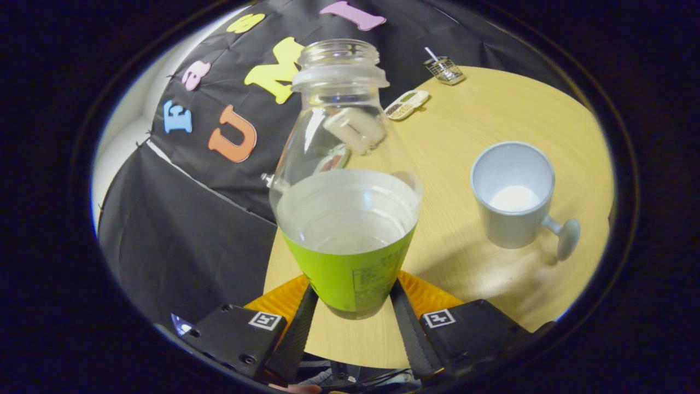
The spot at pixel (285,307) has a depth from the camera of 8 centimetres.
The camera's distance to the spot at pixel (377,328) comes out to 17 centimetres.
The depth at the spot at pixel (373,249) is 7 centimetres.
